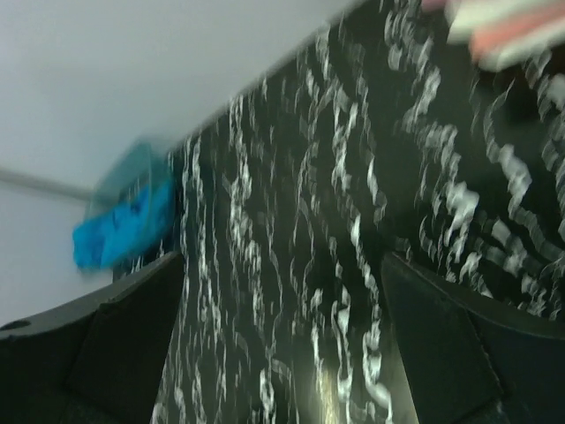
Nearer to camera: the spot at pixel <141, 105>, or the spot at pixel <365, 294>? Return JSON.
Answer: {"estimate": "spot at pixel <365, 294>"}
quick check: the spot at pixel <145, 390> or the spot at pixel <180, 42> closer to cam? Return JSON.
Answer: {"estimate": "spot at pixel <145, 390>"}
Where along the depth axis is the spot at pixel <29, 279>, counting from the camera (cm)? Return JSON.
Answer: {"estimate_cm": 79}
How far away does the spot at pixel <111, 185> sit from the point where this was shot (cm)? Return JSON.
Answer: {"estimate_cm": 93}
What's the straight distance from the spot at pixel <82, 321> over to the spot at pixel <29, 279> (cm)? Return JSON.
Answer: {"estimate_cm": 91}
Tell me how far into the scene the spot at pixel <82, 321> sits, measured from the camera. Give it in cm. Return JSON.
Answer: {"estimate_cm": 8}
